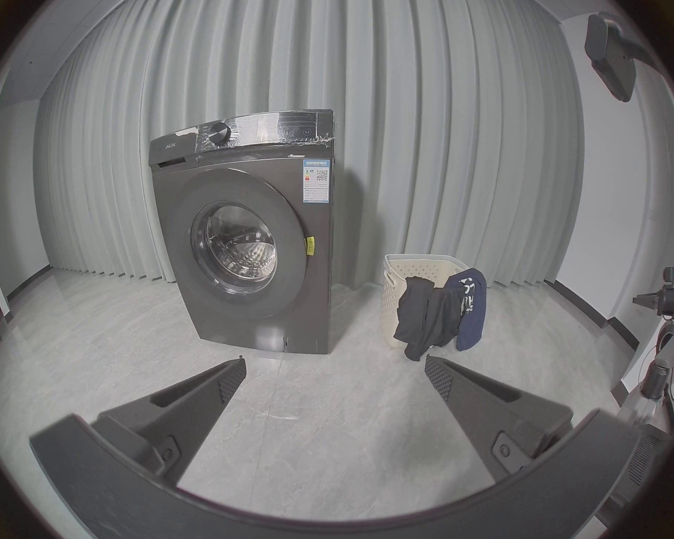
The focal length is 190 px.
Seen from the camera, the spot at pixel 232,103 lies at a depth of 73.5 cm.
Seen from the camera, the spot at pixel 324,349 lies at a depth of 72.4 cm.
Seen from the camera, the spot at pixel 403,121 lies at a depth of 79.7 cm.
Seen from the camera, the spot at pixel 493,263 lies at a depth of 117.1 cm.
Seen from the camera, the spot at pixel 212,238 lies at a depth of 60.3 cm.
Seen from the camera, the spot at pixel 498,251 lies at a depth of 112.6 cm.
